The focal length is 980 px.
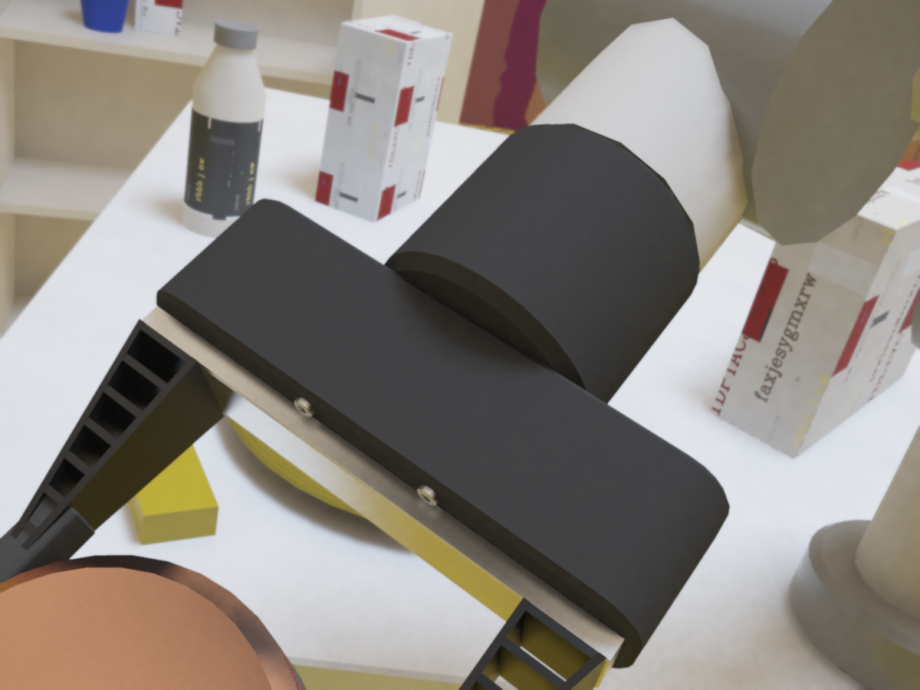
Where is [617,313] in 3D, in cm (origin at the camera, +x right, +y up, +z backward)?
(3.5, 0.7, -21.6)

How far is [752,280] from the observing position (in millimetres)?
904

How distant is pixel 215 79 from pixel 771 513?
0.470 m

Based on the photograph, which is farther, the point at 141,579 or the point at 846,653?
the point at 846,653

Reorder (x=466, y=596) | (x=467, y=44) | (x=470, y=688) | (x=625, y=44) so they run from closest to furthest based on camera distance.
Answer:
(x=470, y=688), (x=625, y=44), (x=466, y=596), (x=467, y=44)

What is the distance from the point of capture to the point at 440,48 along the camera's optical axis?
83.0 centimetres

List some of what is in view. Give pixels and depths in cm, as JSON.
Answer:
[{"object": "block", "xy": [176, 504], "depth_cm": 43.4}, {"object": "box", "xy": [829, 323], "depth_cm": 58.6}]

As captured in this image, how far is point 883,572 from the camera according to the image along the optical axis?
1.477 ft

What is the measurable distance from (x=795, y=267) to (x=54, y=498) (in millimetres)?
489

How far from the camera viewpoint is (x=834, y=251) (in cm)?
57.5

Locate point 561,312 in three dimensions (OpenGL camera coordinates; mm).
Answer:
(22, 7, -208)

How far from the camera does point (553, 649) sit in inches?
7.67

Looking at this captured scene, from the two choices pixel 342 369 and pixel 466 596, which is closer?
pixel 342 369

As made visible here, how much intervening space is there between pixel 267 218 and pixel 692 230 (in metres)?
0.102

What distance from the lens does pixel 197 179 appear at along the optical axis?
28.29 inches

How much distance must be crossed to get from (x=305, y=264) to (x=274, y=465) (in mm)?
270

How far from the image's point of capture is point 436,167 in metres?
1.009

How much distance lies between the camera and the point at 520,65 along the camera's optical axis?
3.775 meters
